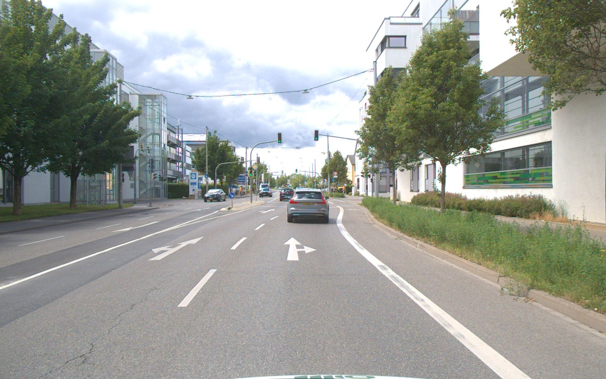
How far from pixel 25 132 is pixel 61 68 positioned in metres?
6.55

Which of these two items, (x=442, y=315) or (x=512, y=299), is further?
(x=512, y=299)

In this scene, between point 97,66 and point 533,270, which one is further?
point 97,66

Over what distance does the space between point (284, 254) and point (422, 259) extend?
3.10 m

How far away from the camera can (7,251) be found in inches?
531

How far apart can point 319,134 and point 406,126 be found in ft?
99.9

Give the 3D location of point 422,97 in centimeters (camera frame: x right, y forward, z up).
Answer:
(385, 1717, 286)

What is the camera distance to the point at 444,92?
60.8ft

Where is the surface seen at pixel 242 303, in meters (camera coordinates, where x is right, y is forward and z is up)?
(-0.88, 6.85, -1.50)

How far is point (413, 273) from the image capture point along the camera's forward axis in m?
9.46

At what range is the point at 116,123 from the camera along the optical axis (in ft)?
114

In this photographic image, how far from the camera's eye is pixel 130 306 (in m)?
6.58

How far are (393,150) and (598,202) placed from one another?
11.4 m

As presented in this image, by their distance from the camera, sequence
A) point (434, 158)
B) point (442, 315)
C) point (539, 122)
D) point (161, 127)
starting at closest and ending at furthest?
point (442, 315) → point (434, 158) → point (539, 122) → point (161, 127)

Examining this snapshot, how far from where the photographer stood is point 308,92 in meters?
41.1

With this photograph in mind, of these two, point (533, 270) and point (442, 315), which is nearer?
point (442, 315)

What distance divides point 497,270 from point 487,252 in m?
1.22

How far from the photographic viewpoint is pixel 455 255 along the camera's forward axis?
434 inches

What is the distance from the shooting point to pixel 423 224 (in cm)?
1469

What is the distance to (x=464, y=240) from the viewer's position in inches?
459

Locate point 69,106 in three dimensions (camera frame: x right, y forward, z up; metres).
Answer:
(-14.66, 31.29, 4.66)

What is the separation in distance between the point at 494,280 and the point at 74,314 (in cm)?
659

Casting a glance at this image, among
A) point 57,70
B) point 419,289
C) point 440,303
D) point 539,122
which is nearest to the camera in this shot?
point 440,303
